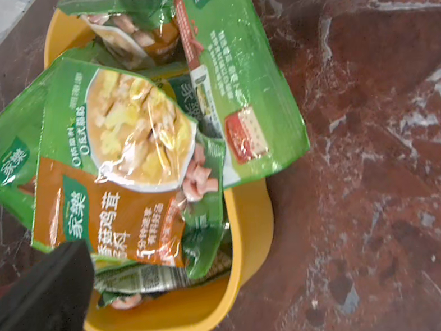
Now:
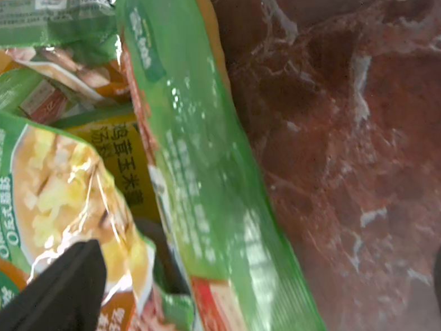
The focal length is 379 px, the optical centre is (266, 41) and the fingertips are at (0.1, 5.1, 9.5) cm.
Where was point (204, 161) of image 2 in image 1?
[236, 37]
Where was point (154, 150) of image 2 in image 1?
[199, 53]
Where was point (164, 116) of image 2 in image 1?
[209, 25]
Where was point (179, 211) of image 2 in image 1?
[218, 78]
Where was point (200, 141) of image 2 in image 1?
[233, 27]
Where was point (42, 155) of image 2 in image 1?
[109, 89]
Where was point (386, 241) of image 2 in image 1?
[346, 138]
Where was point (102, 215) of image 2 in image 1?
[149, 131]
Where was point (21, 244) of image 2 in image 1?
[91, 153]
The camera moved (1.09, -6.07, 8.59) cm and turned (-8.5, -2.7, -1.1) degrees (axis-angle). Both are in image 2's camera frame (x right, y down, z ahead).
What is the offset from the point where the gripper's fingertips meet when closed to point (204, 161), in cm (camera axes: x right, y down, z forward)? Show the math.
In image 1: (236, 37)
Lens distortion: small
With the camera's turn undone = (236, 37) rotated by (8.5, 2.7, 1.1) degrees = (254, -20)
Parallax in y = -20 - 161 = -181 px
Pixels from centre = -20 - 41 = -61 px
Depth = (focal length × move down - pixels from centre × move ahead) / parallax = (379 × (-6.07) - (-61) × 8.59) / (-181) = (-2300.53 - (-523.99)) / (-181) = -1776.54 / (-181) = 9.8 cm
Right of the camera ≈ -1.6 cm
Down from the camera ≈ 2.9 cm
Offset = (right, down, depth) - fingertips = (-1.6, 2.9, 9.8) - (0.1, 5.1, 9.5) = (-1.7, -2.2, 0.3) cm
Would the fingertips close on that exact spot? no
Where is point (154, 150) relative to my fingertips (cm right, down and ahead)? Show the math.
In image 1: (199, 53)
Lens distortion: small
With the camera's turn undone = (199, 53) rotated by (8.5, 2.7, 1.1) degrees = (217, -4)
Parallax in y = -4 - 150 = -154 px
Pixels from centre = -4 - 41 = -45 px
Depth = (focal length × move down - pixels from centre × move ahead) / parallax = (379 × (-6.07) - (-45) × 8.59) / (-154) = (-2300.53 - (-386.55)) / (-154) = -1913.98 / (-154) = 12.4 cm
Right of the camera ≈ -3.7 cm
Down from the camera ≈ 3.3 cm
Offset = (right, down, depth) - fingertips = (-3.7, 3.3, 12.4) - (0.1, 5.1, 9.5) = (-3.8, -1.8, 2.9) cm
Would the fingertips close on that exact spot? no
